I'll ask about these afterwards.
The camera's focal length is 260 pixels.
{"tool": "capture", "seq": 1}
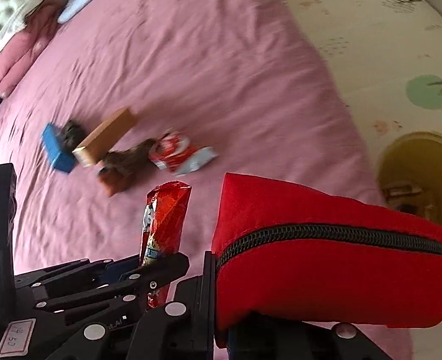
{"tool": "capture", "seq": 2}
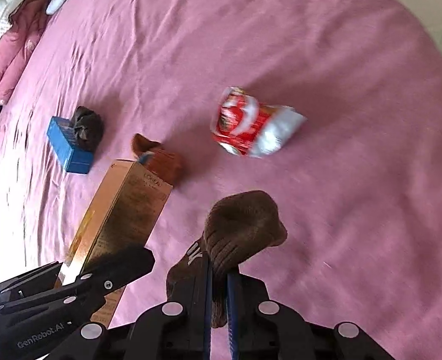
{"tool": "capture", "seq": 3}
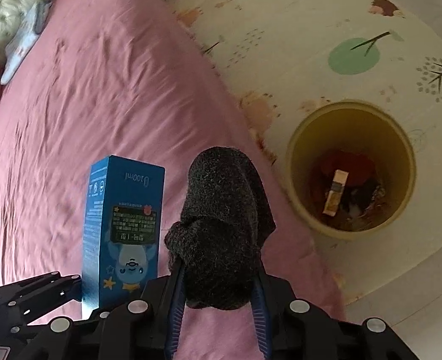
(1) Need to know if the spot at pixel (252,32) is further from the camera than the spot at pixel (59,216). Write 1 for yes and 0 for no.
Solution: 1
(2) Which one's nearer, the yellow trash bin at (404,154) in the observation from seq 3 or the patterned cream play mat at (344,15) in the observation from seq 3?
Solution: The yellow trash bin
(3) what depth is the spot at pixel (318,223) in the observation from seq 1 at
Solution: 81 millimetres
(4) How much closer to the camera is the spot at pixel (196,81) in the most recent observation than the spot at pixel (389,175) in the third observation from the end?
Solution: 177 millimetres
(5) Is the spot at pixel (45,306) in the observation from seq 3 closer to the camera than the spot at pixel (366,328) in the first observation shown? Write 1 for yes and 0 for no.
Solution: 1
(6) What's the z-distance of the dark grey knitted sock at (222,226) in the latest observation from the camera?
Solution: 99 millimetres
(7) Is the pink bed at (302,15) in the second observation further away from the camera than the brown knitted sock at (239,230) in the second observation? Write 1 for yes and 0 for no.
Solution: 1
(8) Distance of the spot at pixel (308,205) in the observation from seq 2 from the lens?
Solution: 215 millimetres
